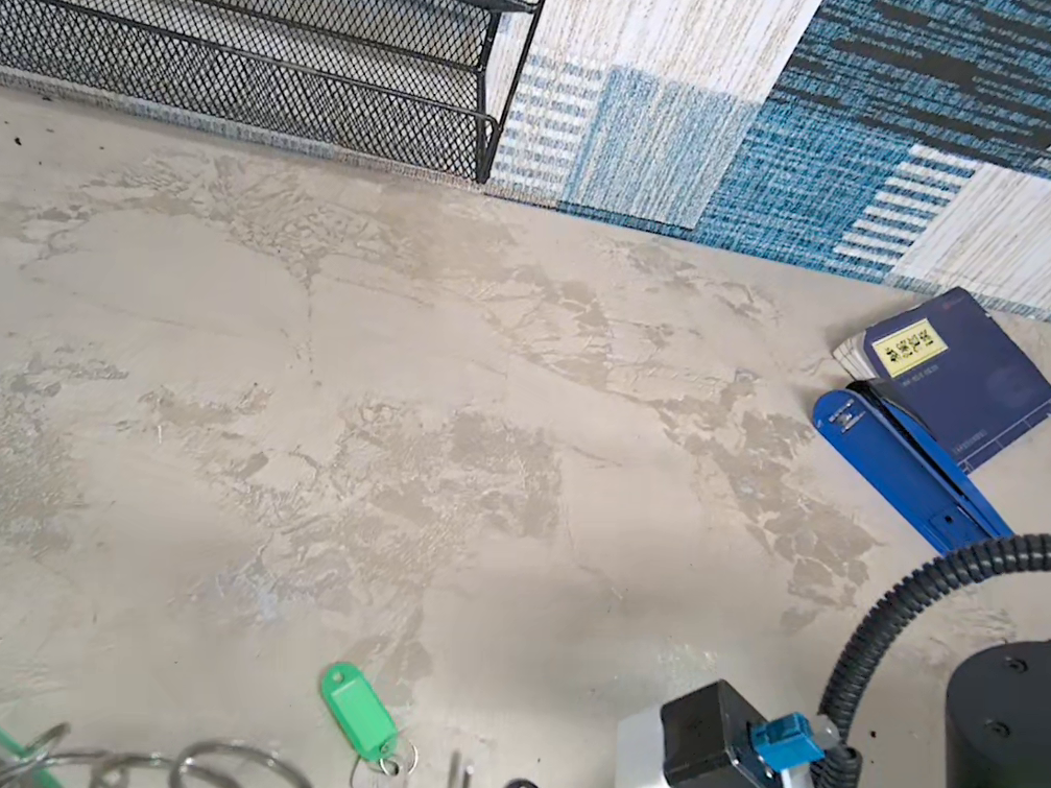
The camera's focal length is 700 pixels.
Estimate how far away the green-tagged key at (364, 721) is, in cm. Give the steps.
True span ~ 4.8 cm
Edges: (328, 667), (387, 755)
Span in the image = sqrt((387 - 328)**2 + (755 - 667)**2) = 106 px
Distance from the camera = focal length * true span / span in the image = 700 * 4.8 / 106 = 31.7 cm
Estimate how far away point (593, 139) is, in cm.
58.1
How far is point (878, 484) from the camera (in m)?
0.51
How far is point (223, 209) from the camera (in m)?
0.51
